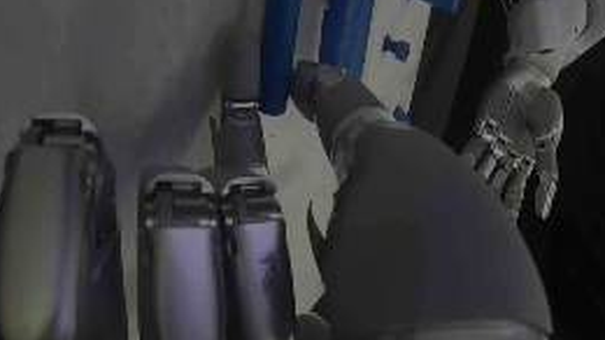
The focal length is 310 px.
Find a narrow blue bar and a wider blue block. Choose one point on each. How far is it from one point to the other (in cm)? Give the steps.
Narrow blue bar: pixel (282, 33), depth ≈ 13.5 cm
Wider blue block: pixel (345, 15), depth ≈ 15.0 cm
Gap in the image plane ≈ 3.3 cm
Depth gap = 15.0 - 13.5 = 1.5 cm
Distance = sqrt(gap in the image plane^2 + depth gap^2) = sqrt(3.3^2 + 1.5^2) = 3.6 cm
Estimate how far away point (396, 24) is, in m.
0.257
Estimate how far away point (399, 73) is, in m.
0.305
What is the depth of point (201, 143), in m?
0.143
